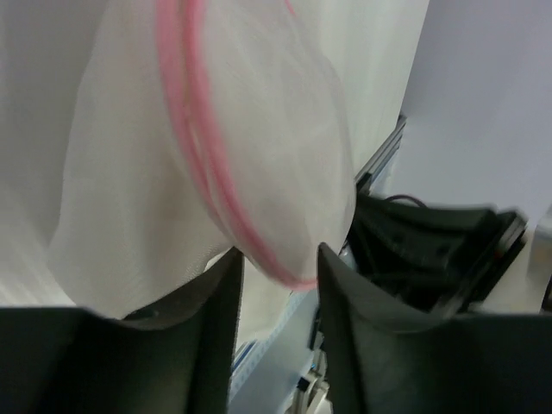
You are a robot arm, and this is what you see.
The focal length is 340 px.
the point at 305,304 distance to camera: 56.6 centimetres.
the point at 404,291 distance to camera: 21.0 centimetres.
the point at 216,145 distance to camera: 12.6 centimetres.
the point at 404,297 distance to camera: 21.2 centimetres.
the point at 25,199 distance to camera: 12.4 centimetres.
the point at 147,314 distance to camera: 7.4 centimetres.
